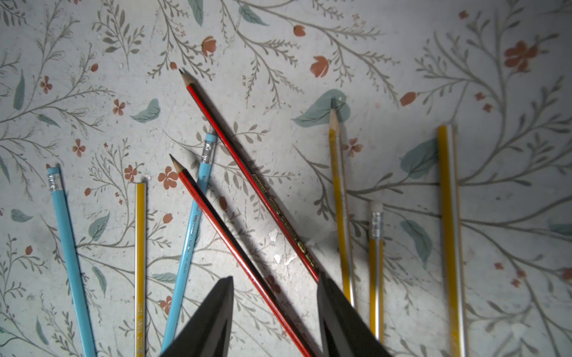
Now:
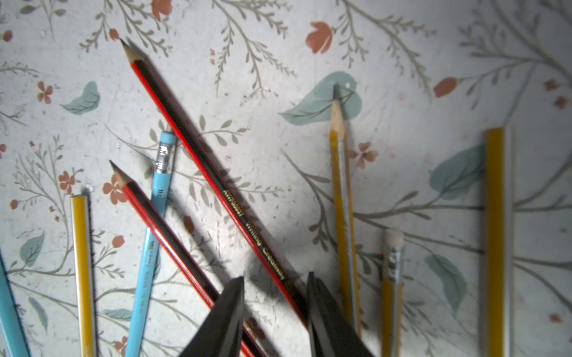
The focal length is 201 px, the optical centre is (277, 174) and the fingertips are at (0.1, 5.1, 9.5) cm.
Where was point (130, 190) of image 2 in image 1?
[184, 175]
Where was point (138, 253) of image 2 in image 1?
[182, 227]
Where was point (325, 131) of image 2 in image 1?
[325, 131]
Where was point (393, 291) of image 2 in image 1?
[376, 246]
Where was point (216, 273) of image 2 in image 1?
[243, 241]
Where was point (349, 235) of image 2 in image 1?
[344, 207]
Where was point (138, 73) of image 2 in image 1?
[191, 92]
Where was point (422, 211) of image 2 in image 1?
[396, 187]
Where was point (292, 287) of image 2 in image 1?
[303, 247]
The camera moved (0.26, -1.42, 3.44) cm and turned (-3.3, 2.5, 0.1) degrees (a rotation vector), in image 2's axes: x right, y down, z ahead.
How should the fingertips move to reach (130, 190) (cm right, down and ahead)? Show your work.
In image 1: (184, 175)
Lens distortion: small
Without the rotation = (184, 175) rotated by (3.3, -2.5, -0.1) degrees = (173, 163)
Shift in x = 173 − 130 = 43 px
Pixels from centre = 173 − 277 = -104 px
Depth = (focal length × move right − pixels from centre × move ahead) ÷ shift = (201 × 0.26 − (-104) × 3.44) ÷ 43 = (52.26 − (-357.76)) ÷ 43 = 410.02 ÷ 43 = 9.5 cm
Right of the camera = (x − centre x) × depth ÷ focal length = (130 − 277) × 9.5 ÷ 201 = -6.9 cm
Down from the camera = (y − centre y) × depth ÷ focal length = (190 − 174) × 9.5 ÷ 201 = 0.8 cm
Offset = (right, down, depth) − fingertips = (-6.9, 0.8, 9.5) − (0.1, 5.1, 9.5) = (-7.0, -4.3, 0.0) cm
Between the fingers? no
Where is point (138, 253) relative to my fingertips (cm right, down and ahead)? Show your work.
In image 1: (182, 227)
Lens distortion: small
Without the rotation = (182, 227) rotated by (3.3, -2.5, -0.1) degrees = (173, 216)
Shift in y = 216 − 253 = -37 px
Pixels from centre = 216 − 174 = 42 px
Depth = (focal length × move down − pixels from centre × move ahead) ÷ shift = (201 × (-1.42) − 42 × 3.44) ÷ (-37) = (-285.42 − 144.48) ÷ (-37) = -429.9 ÷ (-37) = 11.6 cm
Right of the camera ≈ -8.1 cm
Down from the camera ≈ 4.3 cm
Offset = (right, down, depth) − fingertips = (-8.1, 4.3, 11.6) − (0.1, 5.1, 9.5) = (-8.2, -0.8, 2.1) cm
Between the fingers? no
